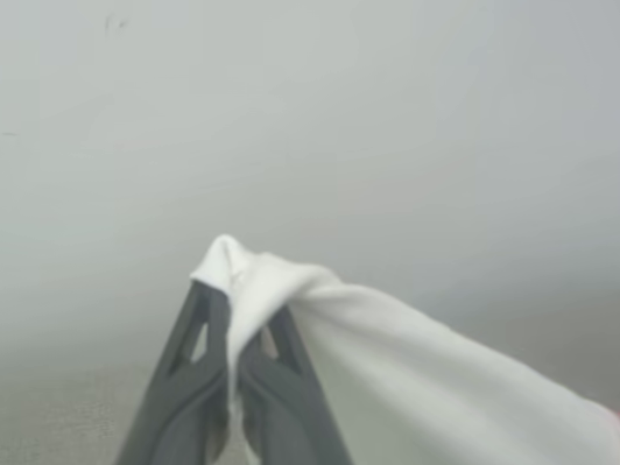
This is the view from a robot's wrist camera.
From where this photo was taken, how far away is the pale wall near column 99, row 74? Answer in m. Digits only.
0.506
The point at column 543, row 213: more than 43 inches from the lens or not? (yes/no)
no
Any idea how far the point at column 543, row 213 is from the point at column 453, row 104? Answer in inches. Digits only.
8.1
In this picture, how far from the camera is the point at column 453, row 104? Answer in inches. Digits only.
24.2
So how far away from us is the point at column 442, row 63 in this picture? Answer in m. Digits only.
0.588
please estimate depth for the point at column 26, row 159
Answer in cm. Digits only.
52.7
